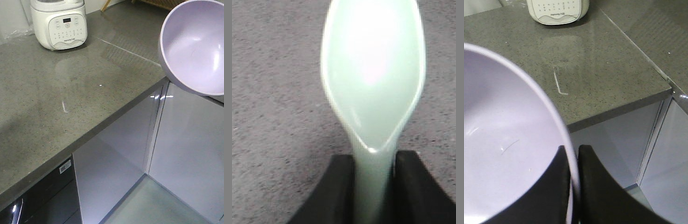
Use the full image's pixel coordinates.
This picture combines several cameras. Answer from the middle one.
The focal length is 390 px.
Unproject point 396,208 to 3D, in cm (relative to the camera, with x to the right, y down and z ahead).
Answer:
(1.5, 2.7, 11.1)

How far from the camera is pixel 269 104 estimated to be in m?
0.370

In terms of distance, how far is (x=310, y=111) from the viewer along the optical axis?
365 millimetres

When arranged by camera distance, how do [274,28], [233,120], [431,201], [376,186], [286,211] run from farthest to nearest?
[274,28]
[233,120]
[286,211]
[376,186]
[431,201]

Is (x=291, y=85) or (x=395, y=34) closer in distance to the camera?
(x=395, y=34)

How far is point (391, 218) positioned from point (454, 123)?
0.941ft

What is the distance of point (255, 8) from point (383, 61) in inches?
13.04

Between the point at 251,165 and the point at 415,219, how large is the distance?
276mm

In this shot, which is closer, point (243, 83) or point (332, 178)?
point (332, 178)

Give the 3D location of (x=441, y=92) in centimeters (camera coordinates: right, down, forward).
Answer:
(10.2, -2.1, 40.2)

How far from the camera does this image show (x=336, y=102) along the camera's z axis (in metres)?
0.122

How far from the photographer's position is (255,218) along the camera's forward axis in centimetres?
32.7

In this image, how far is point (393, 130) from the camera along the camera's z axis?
0.387ft

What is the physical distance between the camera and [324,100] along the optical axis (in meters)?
0.373

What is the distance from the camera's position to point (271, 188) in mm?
337

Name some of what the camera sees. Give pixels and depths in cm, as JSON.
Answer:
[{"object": "mint spoon", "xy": [373, 59], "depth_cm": 12.3}]

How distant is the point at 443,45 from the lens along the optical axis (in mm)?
429

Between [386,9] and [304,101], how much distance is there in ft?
0.839
